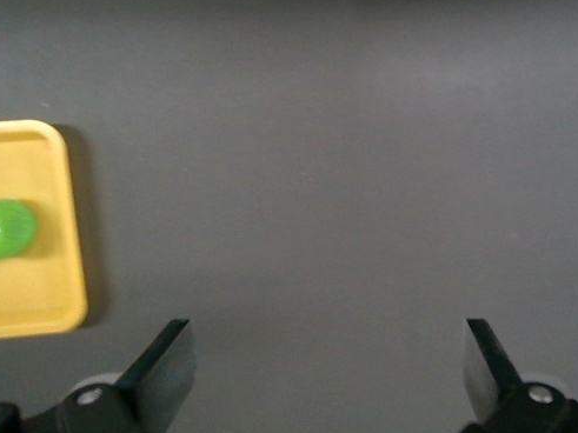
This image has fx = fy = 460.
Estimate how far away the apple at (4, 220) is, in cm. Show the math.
Real size ≈ 7.2 cm
Edges: (4, 199), (4, 258)
Apparent size = 258 - 199 = 59 px
Depth = focal length × real size / apparent size = 460 × 7.2 / 59 = 56.1 cm
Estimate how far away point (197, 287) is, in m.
0.598
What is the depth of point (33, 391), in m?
0.599
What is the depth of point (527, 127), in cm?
60.3
